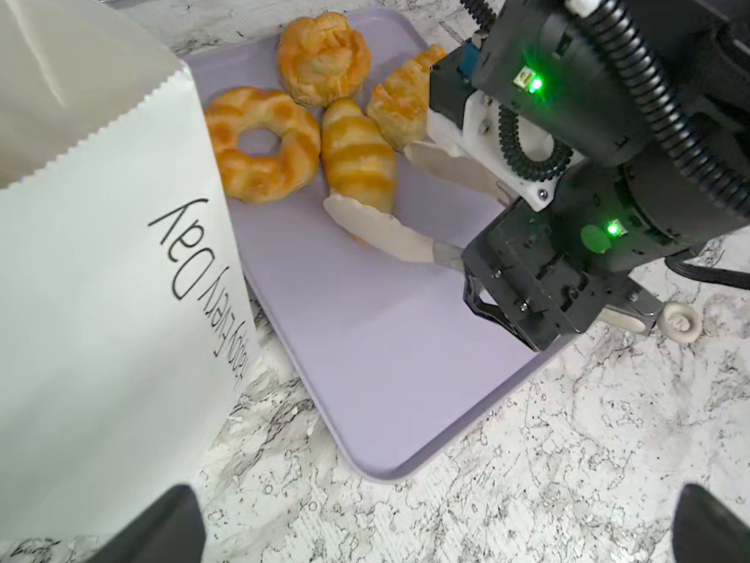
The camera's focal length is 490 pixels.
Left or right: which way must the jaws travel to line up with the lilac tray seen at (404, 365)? left
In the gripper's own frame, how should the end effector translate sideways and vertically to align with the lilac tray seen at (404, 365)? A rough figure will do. 2 centimeters left, then 17 centimeters down
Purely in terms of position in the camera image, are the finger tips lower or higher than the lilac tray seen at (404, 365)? lower
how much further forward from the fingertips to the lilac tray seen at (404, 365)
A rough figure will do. approximately 23 centimeters
